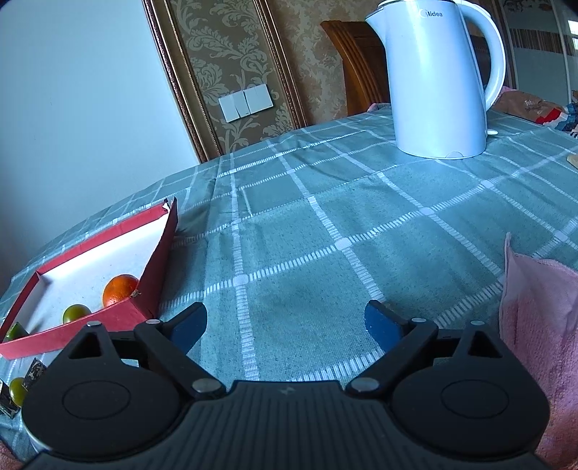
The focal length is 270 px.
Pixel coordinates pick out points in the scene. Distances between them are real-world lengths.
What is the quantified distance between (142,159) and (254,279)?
0.797 m

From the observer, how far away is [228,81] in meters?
0.748

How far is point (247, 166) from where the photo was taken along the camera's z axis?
47.7cm

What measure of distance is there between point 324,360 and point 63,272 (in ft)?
1.438

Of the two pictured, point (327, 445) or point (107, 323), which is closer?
point (327, 445)

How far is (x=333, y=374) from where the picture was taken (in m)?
0.133

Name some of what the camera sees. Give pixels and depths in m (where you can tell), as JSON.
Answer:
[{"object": "white kettle", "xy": [438, 79], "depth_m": 0.253}, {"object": "pink towel", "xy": [538, 300]}]

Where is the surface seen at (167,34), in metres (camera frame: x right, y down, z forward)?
(-0.366, -0.635, 0.585)

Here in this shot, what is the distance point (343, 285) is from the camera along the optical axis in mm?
184

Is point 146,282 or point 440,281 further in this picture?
point 146,282

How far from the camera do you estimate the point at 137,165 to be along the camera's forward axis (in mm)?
791

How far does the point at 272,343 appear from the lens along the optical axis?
16.1 cm

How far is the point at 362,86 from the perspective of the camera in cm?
86.0

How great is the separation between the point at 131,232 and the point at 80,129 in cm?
66.1

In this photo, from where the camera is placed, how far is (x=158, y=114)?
75.3 cm

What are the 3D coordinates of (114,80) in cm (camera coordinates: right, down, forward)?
(-56.1, -52.8, 63.2)

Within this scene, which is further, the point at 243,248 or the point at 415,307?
the point at 243,248

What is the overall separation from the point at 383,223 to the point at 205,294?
16.6 cm
